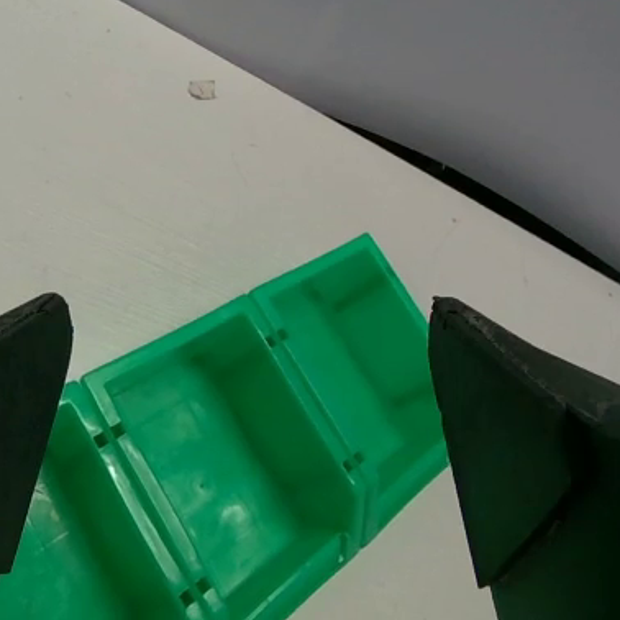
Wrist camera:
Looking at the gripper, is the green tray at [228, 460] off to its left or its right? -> left
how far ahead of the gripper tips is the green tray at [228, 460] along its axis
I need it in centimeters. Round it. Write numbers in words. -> eight centimetres
